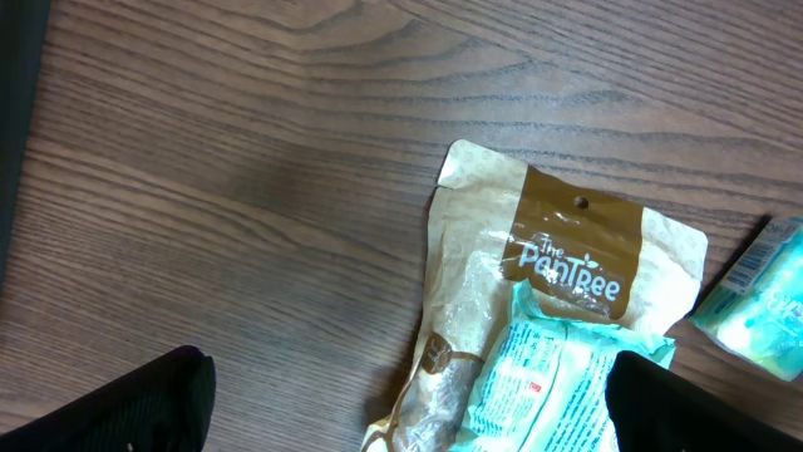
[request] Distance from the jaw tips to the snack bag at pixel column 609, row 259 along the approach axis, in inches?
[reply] Roughly 4.3 inches.
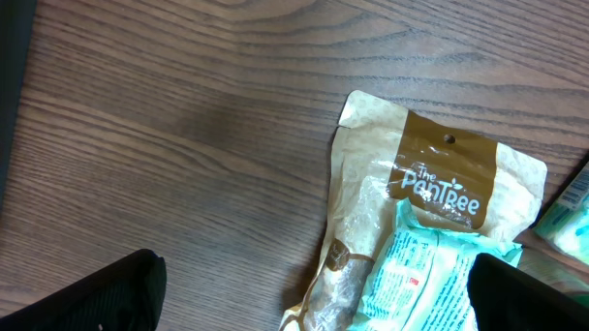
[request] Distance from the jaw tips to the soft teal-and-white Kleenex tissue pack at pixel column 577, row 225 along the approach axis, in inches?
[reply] Roughly 3.9 inches.
